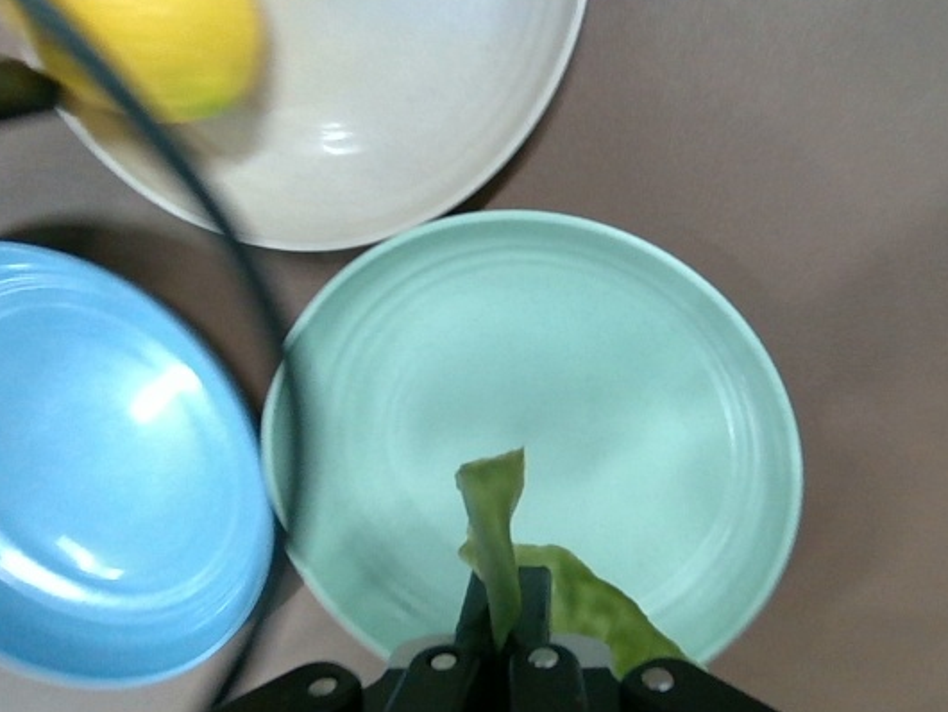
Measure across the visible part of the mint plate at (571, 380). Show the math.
Real size ≈ 19.1 cm
Edge pixels: (265, 432), (800, 441)
Size in the image = √((800 - 265)² + (441 - 432)²) = 535 px
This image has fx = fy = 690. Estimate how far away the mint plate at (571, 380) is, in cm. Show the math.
Distance from the camera = focal length × real size / size in the image = 690 × 19.1 / 535 = 24.6 cm
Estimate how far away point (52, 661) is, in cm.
30.8
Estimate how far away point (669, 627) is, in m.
0.27
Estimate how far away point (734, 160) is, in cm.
23.6
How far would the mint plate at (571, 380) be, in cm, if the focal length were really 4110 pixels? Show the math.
Distance from the camera = focal length × real size / size in the image = 4110 × 19.1 / 535 = 146.7 cm
